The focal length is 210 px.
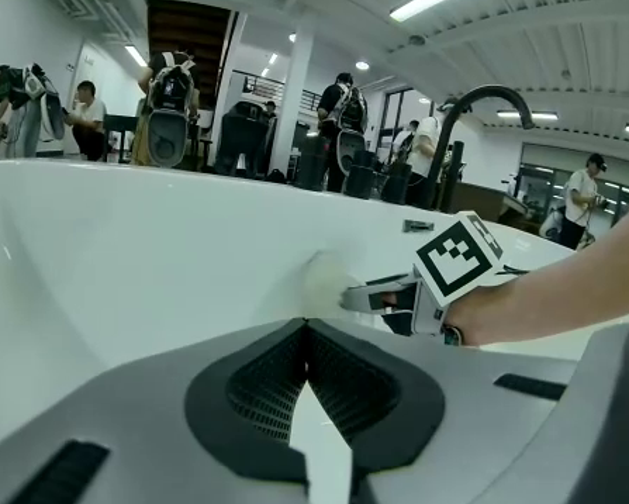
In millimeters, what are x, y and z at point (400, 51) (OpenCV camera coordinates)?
(1413, -3038, 2294)

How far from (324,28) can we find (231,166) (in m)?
2.512

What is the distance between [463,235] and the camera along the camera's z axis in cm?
16.7

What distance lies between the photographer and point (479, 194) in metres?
1.166

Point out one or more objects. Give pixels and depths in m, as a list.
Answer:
- tub (132, 245): 0.220 m

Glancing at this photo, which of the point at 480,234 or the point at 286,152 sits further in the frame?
the point at 286,152

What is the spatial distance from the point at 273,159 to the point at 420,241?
256.3cm

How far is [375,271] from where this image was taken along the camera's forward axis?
404 millimetres

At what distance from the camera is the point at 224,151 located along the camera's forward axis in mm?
1789

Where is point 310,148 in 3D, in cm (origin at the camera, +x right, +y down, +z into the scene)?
(-0.5, -15.3, 28.9)

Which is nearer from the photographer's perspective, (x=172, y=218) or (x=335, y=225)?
(x=172, y=218)

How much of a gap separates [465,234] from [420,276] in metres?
0.057

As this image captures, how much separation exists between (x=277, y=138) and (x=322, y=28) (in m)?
1.832

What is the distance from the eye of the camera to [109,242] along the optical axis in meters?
0.204

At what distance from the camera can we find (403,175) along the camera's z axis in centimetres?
39.0

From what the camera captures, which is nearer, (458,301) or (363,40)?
(458,301)

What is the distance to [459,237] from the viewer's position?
0.553ft

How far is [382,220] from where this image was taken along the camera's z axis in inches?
14.57
